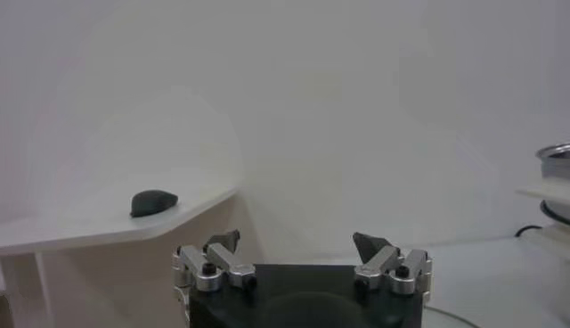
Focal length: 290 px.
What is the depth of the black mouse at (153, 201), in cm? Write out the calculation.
Physical size ≈ 8.1 cm
Edge pixels: (132, 205), (177, 198)
Size in pixels = √((177 − 132)² + (205 − 198)²) = 46 px
Depth = focal length × physical size / size in pixels = 290 × 8.1 / 46 = 51.1 cm
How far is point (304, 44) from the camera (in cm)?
66.1
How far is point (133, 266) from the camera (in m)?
0.811
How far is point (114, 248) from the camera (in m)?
0.810
